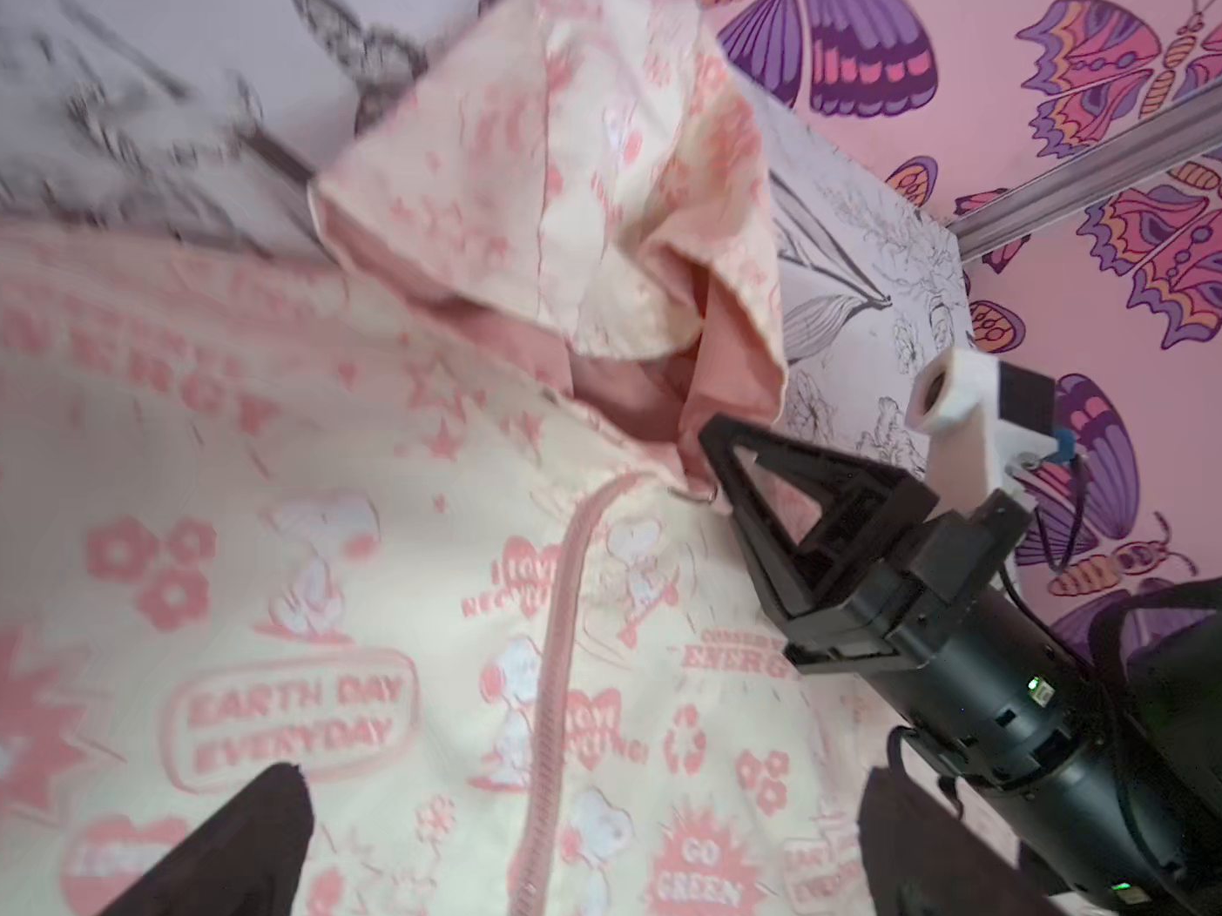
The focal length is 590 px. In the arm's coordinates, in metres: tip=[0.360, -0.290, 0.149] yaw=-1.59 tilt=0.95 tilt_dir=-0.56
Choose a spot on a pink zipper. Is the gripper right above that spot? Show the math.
Pink zipper: at (526, 912)
Spot straight below the gripper: (364, 732)
Offset right in the picture ≈ 0.065 m
Offset up in the picture ≈ -0.062 m
Picture right, in the arm's axes = (cos(yaw), sin(yaw)) = (cos(-1.59), sin(-1.59)) = (-0.019, -1.000)
Picture up, in the arm's axes = (-sin(yaw), cos(yaw)) = (1.000, -0.019)
Move = offset right × picture right + offset up × picture up = 0.065 × (-0.019, -1.000) + (-0.062) × (1.000, -0.019) = (-0.063, -0.064) m
New position = tip + move = (0.360, -0.290) + (-0.063, -0.064) = (0.297, -0.354) m
Length of the move = √((-0.063)² + (-0.064)²) = 0.090 m
Lined up (within 0.02 m)? 0.090 ≥ 0.02, so no
